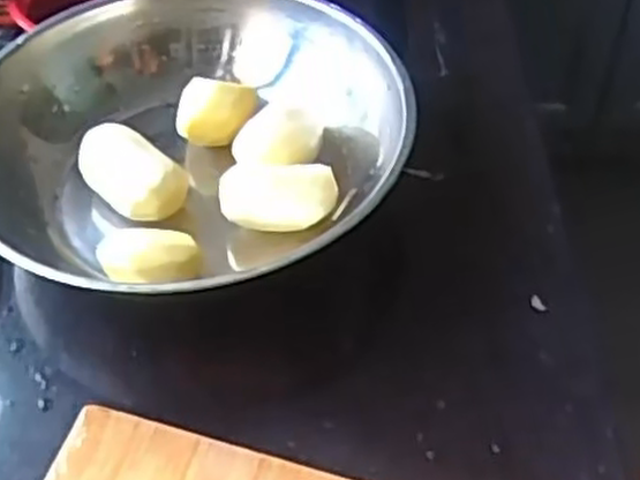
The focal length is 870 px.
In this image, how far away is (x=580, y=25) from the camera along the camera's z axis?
1.41m

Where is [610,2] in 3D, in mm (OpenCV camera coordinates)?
(458, -377, 1384)

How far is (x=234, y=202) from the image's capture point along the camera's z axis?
1.893ft

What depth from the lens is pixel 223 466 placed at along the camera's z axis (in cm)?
46.8

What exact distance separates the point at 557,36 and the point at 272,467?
1.15 meters

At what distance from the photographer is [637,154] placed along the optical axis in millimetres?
1585

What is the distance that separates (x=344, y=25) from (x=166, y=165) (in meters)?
0.18

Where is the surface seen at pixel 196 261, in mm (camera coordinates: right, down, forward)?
(-79, 13, 553)

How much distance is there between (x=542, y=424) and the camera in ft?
1.67

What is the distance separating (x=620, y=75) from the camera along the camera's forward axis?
1477 millimetres

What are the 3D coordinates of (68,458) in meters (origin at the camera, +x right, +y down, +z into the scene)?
(-0.137, 0.118, 0.473)

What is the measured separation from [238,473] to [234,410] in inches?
2.67

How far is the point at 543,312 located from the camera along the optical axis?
0.56 metres

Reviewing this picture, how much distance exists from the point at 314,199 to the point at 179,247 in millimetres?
97

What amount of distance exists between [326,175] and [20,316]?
0.759ft

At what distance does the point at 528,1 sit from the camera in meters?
1.38

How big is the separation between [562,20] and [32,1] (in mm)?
893

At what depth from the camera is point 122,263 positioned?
54.1 cm
